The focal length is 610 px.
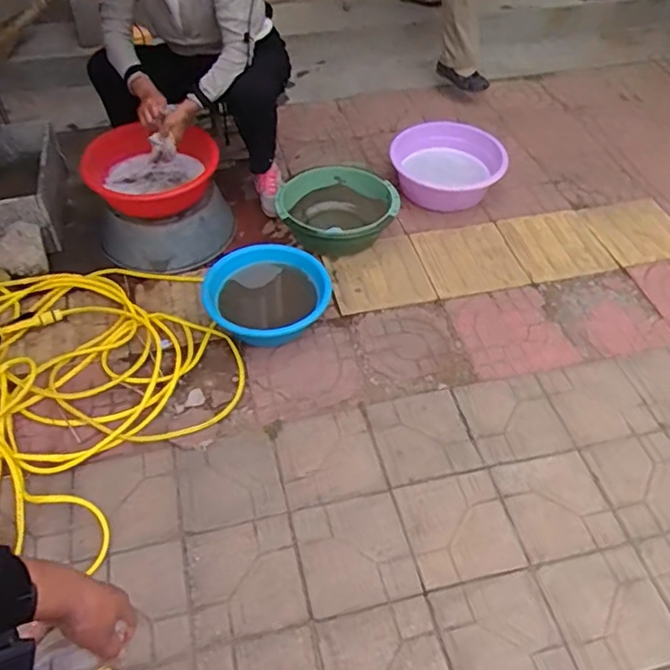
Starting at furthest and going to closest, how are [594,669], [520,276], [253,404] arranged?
[520,276]
[253,404]
[594,669]

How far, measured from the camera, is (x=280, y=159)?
2093 mm

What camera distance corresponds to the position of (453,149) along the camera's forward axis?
190.3 cm

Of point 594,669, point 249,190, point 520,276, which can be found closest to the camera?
point 594,669

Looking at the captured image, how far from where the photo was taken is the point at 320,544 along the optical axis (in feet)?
4.231

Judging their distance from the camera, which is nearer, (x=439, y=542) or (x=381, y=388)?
(x=439, y=542)

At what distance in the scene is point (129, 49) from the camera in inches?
61.67

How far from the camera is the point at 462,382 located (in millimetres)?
1581

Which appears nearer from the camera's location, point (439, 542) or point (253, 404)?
point (439, 542)

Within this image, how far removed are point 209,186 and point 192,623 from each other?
3.643 feet

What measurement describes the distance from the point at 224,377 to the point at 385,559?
23.40 inches

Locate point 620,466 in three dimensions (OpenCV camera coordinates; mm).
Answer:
(665, 307, 1453)

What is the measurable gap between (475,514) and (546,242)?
3.025 feet

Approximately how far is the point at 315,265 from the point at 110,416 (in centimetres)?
64.1

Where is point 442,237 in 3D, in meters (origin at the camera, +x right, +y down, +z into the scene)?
(0.325, -0.298, 1.878)

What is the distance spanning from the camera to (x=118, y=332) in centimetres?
158.4

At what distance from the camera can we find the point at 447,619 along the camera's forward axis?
47.69 inches

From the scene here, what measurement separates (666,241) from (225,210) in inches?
53.54

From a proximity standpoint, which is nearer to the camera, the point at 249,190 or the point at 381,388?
the point at 381,388

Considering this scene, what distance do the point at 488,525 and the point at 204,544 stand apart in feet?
2.006

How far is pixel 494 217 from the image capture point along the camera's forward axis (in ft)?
6.342

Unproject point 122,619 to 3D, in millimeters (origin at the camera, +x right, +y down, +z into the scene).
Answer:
(-211, 281, 600)

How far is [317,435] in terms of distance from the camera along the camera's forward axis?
4.788ft
